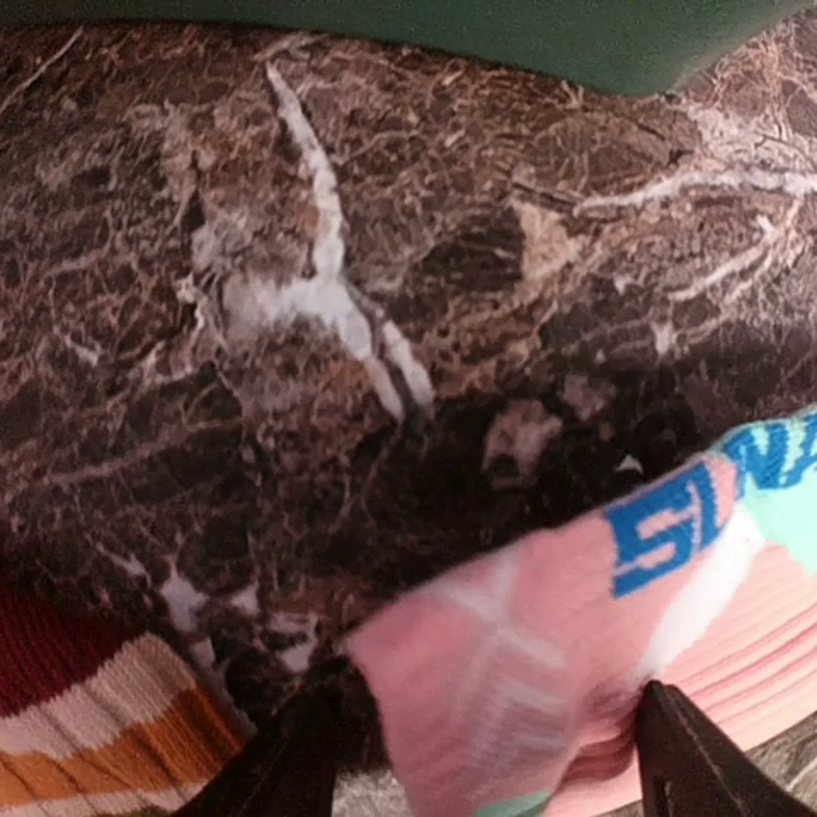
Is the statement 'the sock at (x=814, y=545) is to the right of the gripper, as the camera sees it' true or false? true
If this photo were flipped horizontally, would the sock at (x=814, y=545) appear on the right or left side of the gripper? left
